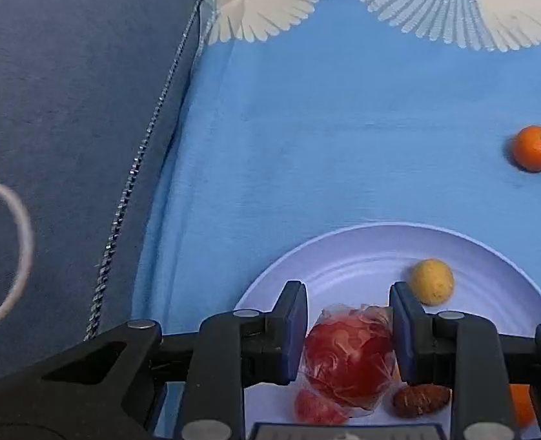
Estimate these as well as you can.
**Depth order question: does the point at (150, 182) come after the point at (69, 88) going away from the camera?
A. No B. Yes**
B

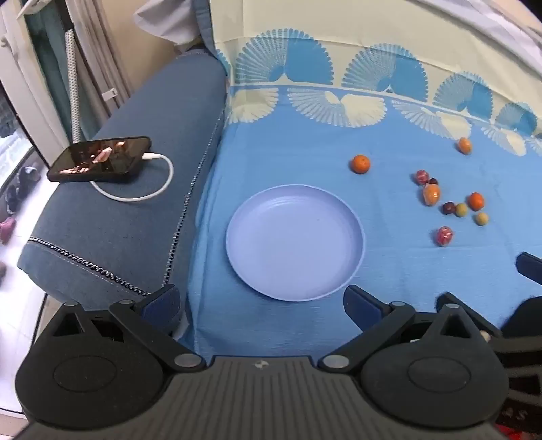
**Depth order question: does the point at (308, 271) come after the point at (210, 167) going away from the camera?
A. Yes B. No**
B

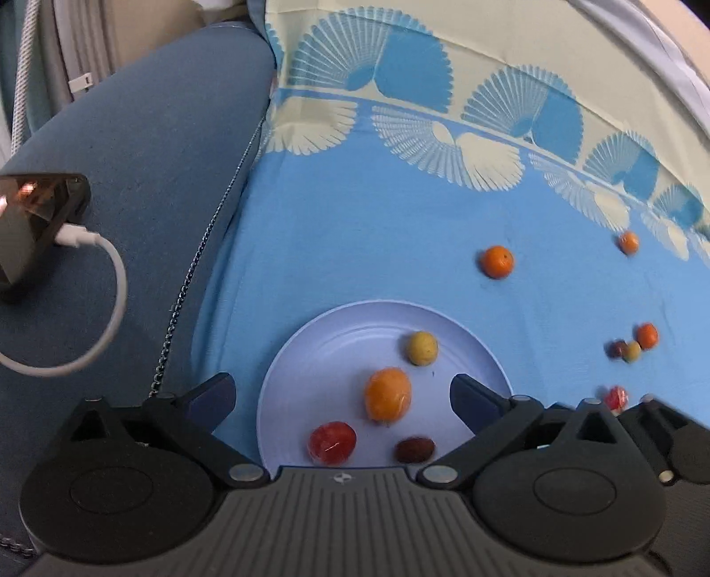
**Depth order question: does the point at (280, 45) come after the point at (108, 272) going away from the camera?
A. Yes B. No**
A

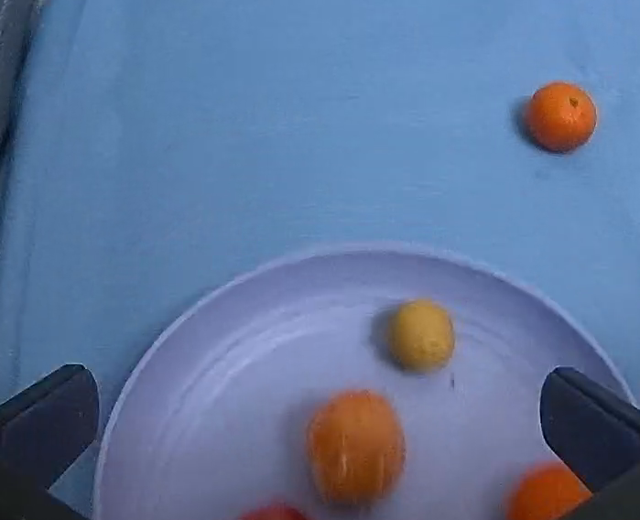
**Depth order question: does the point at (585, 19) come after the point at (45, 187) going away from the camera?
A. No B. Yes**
B

